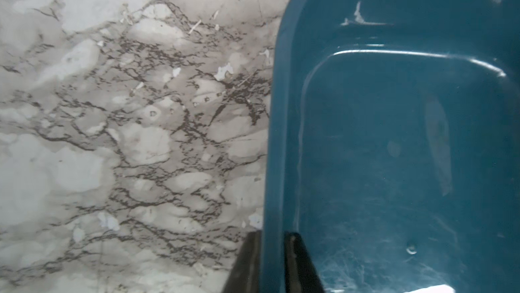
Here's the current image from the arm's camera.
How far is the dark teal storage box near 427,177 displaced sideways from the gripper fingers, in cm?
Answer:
8.8 right
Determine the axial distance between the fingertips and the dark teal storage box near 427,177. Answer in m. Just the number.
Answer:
0.036
